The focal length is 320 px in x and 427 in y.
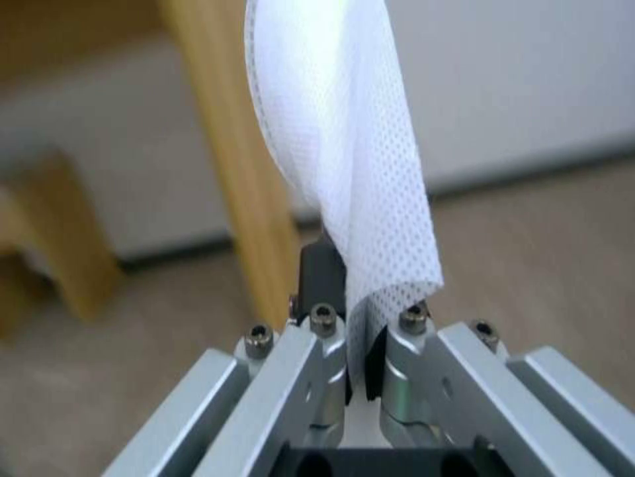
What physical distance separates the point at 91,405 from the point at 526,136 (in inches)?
54.28

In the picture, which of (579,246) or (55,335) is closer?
(579,246)

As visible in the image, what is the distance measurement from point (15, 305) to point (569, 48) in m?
1.967

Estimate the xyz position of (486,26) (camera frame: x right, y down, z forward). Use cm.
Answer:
(47.3, -45.5, 90.8)

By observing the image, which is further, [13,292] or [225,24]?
[13,292]

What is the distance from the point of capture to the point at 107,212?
1201 millimetres

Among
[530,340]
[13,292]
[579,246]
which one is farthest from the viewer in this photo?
[13,292]

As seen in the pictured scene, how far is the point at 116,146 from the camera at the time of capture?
110.1cm

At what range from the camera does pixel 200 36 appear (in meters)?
0.593

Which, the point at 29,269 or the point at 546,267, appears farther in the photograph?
the point at 29,269

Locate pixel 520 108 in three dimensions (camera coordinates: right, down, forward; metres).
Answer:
(0.619, -0.304, 0.985)

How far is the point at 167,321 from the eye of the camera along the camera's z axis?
0.997 meters

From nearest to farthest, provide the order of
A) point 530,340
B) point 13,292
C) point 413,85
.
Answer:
point 530,340
point 413,85
point 13,292

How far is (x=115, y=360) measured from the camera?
3.043 ft

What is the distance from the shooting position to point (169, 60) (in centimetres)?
99.3

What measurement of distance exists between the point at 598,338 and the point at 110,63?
4.482ft

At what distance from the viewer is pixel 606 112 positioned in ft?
3.210

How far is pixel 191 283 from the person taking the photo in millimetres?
1113

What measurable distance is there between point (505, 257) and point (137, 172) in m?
1.183

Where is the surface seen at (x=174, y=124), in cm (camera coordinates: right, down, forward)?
(-48.4, -28.8, 106.8)

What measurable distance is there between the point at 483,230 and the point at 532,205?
163mm

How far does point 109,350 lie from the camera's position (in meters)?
0.963

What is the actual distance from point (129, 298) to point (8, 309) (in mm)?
457
